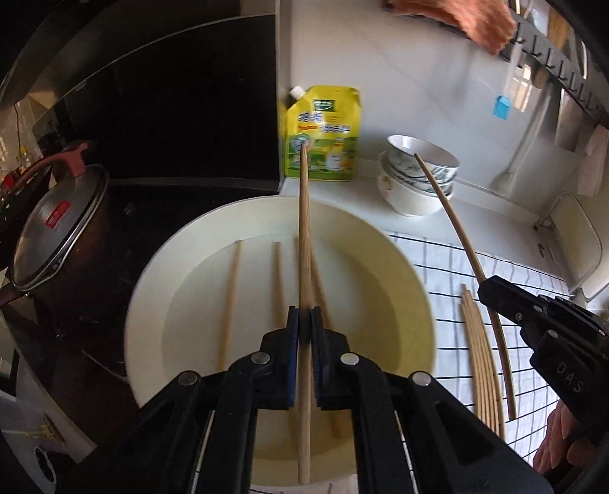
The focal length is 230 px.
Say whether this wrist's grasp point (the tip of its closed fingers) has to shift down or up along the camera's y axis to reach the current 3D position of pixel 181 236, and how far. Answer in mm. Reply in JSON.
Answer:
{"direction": "up", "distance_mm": 54}

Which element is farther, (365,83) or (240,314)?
(365,83)

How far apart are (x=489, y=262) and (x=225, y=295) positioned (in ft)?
1.292

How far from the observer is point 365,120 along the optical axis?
0.345 meters

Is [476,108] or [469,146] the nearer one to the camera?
[476,108]

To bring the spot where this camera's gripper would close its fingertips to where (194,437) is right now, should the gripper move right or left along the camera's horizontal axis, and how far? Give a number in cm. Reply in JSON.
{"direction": "left", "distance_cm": 3.3}

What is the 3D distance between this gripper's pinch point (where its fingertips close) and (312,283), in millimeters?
131

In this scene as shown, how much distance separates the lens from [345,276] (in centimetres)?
26.9

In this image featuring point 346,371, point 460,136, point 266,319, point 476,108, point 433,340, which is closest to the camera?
point 346,371

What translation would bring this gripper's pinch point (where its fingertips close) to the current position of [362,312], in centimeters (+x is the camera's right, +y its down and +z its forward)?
(6.4, 2.9, 11.3)

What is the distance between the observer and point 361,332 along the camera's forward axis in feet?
0.757

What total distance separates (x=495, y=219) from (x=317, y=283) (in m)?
0.453

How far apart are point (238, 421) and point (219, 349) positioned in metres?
0.185

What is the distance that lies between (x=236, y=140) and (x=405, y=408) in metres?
0.387

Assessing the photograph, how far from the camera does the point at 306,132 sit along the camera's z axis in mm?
359

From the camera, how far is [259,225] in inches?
11.21

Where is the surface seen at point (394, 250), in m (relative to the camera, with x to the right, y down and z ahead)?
(0.093, -0.005, 0.229)

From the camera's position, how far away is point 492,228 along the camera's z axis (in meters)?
0.375

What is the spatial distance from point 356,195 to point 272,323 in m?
0.270

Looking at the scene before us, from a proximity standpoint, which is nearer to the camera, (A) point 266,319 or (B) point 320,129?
(A) point 266,319

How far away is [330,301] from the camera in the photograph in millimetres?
250

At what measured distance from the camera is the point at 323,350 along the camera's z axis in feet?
0.270

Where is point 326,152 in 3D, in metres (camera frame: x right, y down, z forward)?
(0.039, -0.179, 0.378)

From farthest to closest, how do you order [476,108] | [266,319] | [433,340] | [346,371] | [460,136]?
[460,136] > [476,108] > [266,319] > [433,340] > [346,371]

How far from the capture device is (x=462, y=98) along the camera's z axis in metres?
0.260

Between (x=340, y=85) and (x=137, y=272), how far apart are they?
406 mm

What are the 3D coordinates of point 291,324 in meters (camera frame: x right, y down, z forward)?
(-0.006, 0.032, 0.104)
